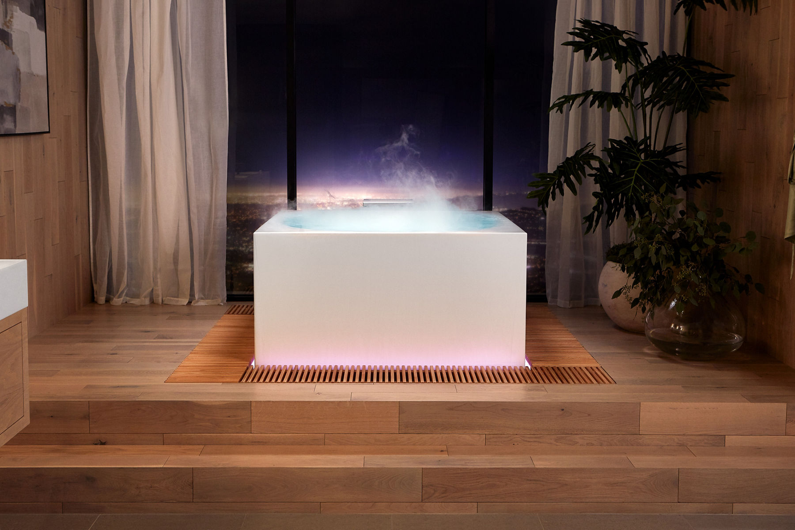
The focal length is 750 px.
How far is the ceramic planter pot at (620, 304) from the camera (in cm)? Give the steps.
Edge pixels: (609, 260), (641, 333)
True size ≈ 37.4 cm
Apparent size = √((641 − 609)² + (333 − 260)²) = 80 px
Distance from the camera = focal length × true size / apparent size = 750 × 37.4 / 80 = 350.6 cm
